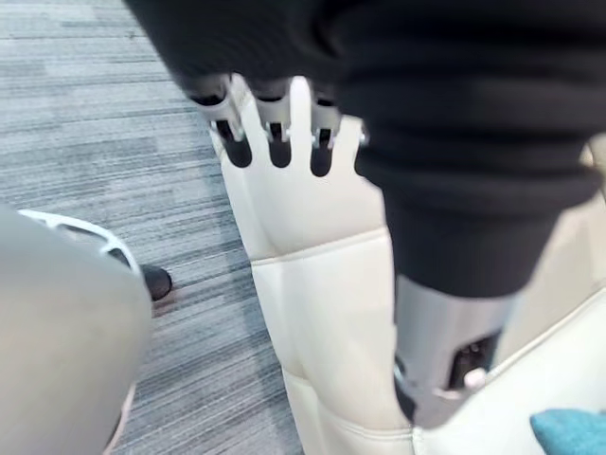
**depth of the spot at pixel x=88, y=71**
52.1 cm

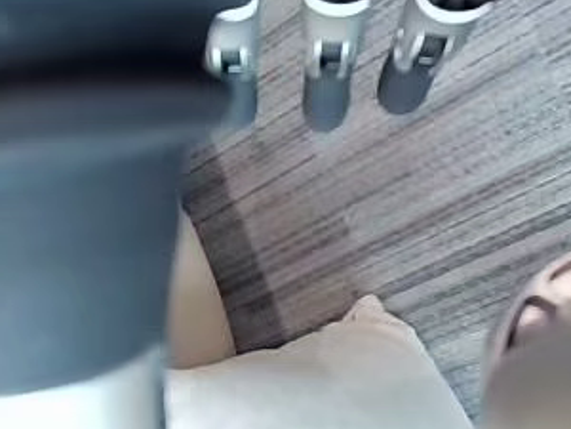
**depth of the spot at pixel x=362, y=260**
59.4 cm

